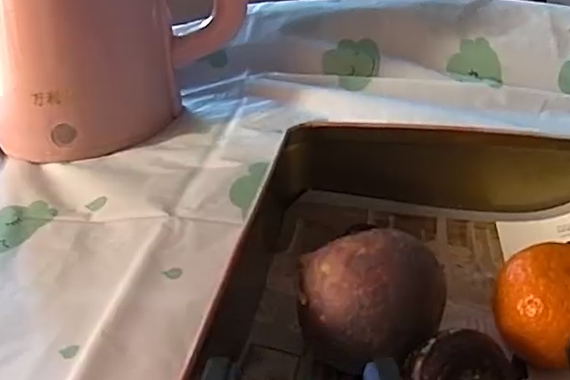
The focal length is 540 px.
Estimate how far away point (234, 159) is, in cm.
30.9
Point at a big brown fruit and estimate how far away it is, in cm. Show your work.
Location: (373, 293)
Opposite edges: (297, 314), (445, 280)
Size in the image = sqrt((445 - 297)^2 + (314 - 280)^2) = 152 px
Actual size: about 4.6 cm
Depth = focal length * actual size / size in the image = 540 * 4.6 / 152 = 16.3 cm
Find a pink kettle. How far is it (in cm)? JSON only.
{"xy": [85, 5], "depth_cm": 29.1}
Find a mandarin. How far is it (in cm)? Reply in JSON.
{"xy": [556, 302], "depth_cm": 15.5}
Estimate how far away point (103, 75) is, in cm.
31.7
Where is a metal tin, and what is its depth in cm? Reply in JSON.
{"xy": [448, 165], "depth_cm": 24.0}
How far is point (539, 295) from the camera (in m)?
0.16
